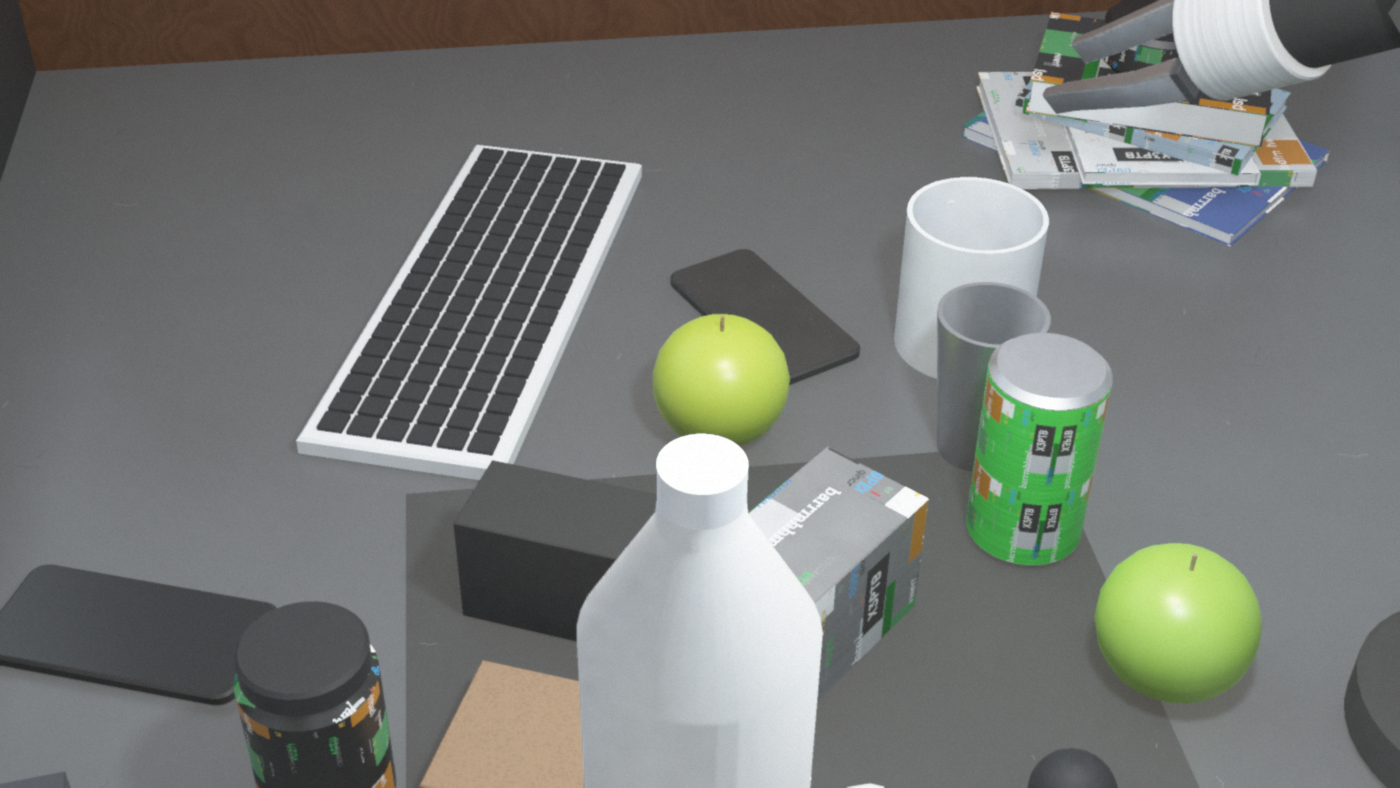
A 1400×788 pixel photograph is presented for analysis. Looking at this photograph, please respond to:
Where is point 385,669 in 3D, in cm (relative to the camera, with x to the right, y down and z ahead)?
(-16.7, 14.6, 91.0)

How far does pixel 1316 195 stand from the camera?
1293mm

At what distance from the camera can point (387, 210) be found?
1.262 metres

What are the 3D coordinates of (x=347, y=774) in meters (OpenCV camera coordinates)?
(-0.163, 0.175, 0.793)

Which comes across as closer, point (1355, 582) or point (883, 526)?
point (883, 526)

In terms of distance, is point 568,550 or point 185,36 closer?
point 568,550

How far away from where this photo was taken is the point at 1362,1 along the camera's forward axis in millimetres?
928

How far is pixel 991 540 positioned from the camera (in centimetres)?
97.0

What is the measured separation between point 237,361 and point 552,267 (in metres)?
0.219

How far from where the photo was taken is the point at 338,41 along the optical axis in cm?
144.4

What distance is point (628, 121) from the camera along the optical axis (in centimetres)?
136.8

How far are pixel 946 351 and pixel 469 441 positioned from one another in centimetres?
28.9

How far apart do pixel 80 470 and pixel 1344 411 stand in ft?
2.572

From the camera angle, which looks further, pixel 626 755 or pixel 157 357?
pixel 157 357

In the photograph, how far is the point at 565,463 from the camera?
1.042 metres

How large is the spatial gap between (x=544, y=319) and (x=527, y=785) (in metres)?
0.388

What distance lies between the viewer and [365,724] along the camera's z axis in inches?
30.93
